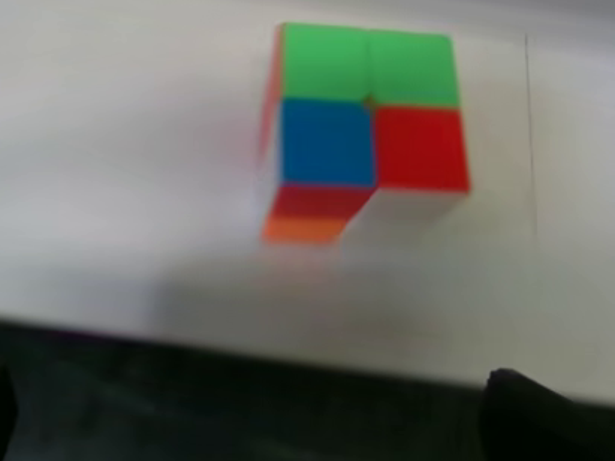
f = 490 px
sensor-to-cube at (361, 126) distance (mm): 132
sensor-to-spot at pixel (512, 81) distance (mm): 211
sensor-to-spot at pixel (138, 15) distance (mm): 187
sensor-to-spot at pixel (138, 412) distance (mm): 224
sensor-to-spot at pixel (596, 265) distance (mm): 193
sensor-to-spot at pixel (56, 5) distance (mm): 182
